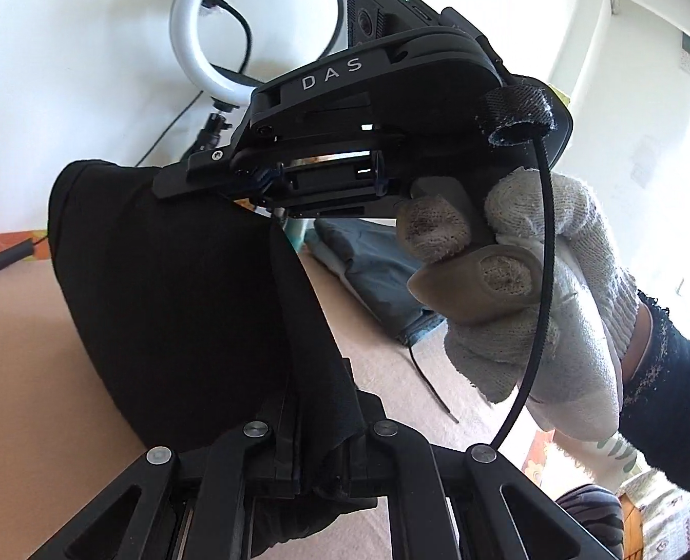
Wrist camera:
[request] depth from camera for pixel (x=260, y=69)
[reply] Depth: 39.4 centimetres.
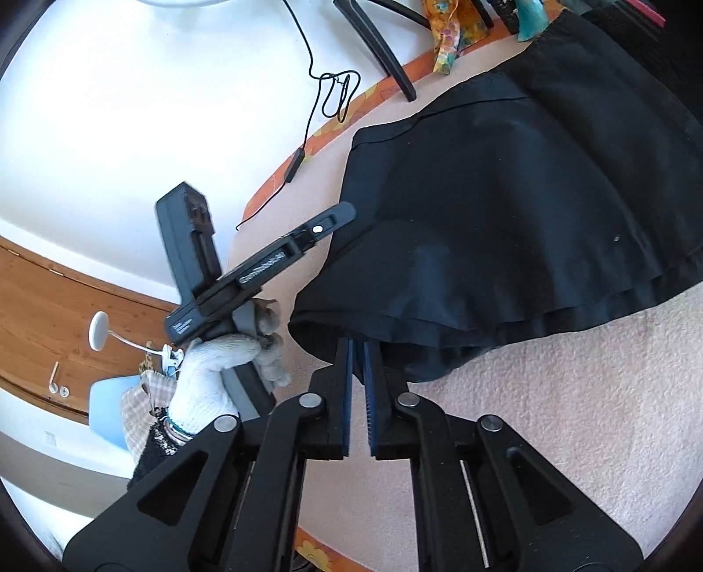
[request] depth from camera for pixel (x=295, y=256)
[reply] Depth: 16.9 centimetres.
